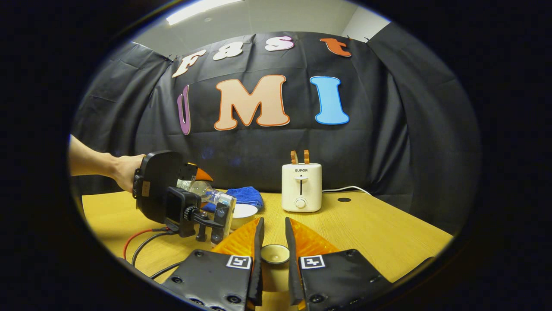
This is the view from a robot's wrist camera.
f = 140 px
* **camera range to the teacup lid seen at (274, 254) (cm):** 9.3
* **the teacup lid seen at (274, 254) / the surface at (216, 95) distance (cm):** 82.5
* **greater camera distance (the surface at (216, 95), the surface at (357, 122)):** surface at (216, 95)
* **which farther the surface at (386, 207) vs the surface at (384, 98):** surface at (384, 98)
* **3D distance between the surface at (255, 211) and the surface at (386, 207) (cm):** 44.5
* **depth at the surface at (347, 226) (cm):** 28.5
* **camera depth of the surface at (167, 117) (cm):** 73.7
